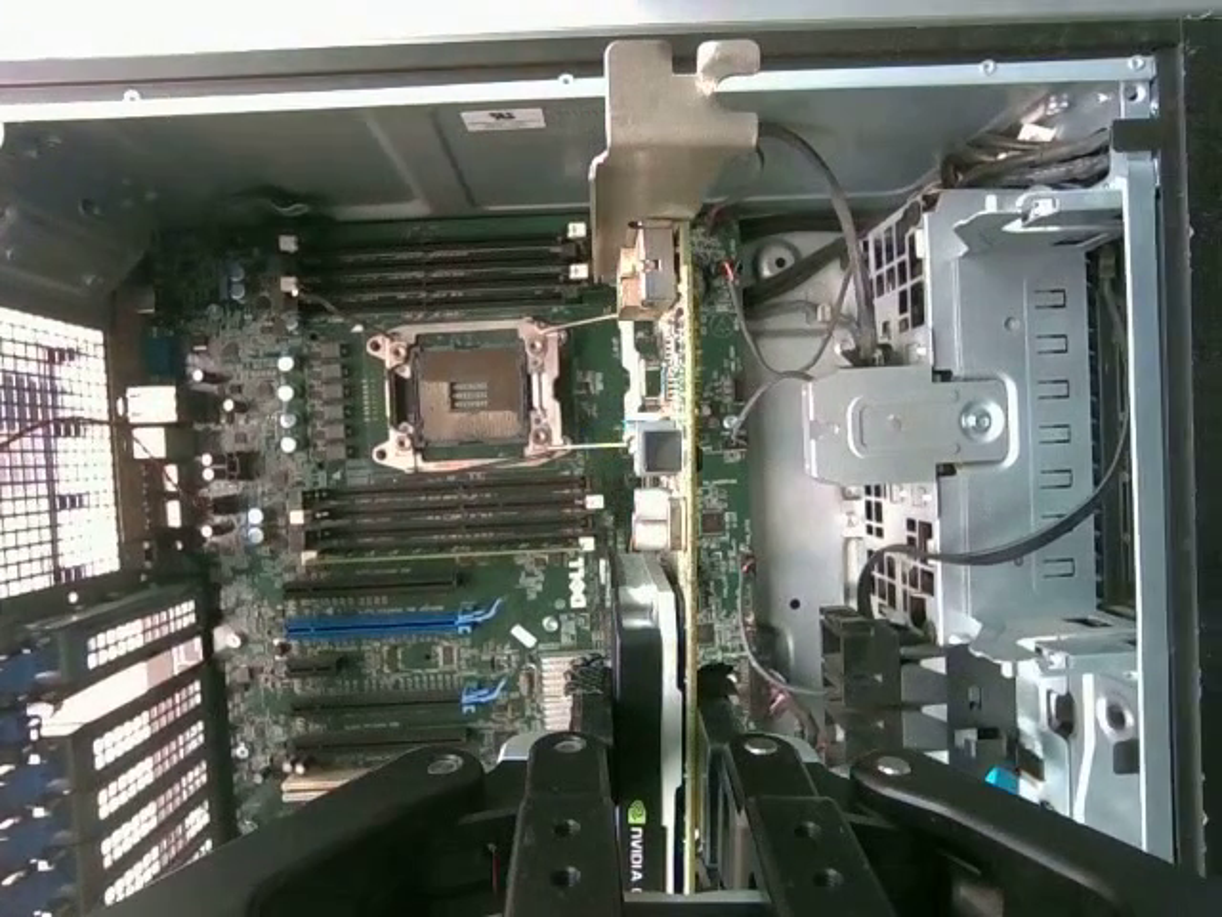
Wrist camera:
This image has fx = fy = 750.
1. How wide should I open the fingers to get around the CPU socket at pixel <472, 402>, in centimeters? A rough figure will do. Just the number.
9
